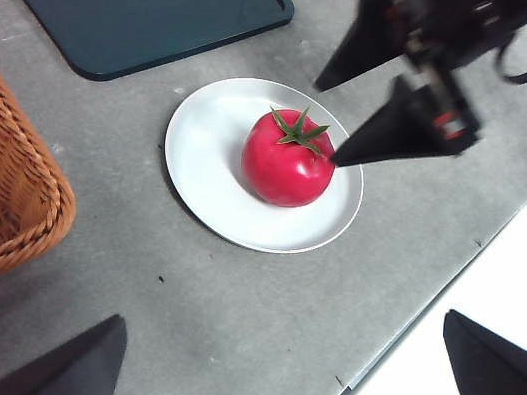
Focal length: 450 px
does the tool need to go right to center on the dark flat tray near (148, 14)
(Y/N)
N
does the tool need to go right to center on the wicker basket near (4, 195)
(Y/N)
N
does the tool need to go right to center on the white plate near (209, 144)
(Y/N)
N
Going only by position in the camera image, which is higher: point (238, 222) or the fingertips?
point (238, 222)
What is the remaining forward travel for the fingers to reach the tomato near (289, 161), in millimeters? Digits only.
258
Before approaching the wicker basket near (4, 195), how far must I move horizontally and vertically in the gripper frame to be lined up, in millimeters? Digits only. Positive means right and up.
(-198, -28)
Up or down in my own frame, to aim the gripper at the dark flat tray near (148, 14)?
up
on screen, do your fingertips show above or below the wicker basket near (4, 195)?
below
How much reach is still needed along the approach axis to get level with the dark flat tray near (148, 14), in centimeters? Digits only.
39.8
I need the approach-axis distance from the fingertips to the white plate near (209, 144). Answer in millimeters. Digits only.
307
